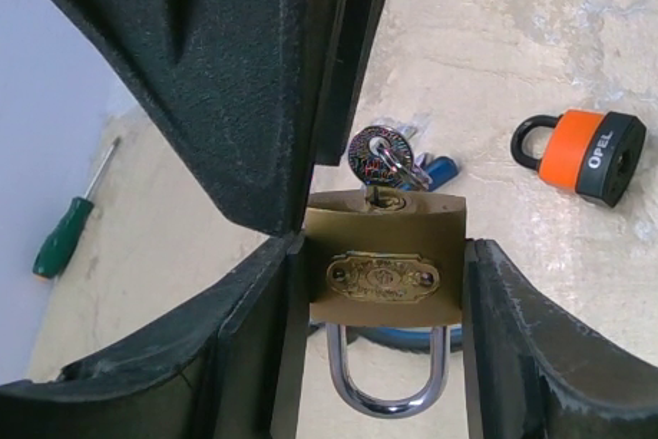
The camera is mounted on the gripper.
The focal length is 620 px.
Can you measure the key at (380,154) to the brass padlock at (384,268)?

2.5 centimeters

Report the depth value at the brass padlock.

13.6 centimeters

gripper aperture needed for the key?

1.5 centimeters

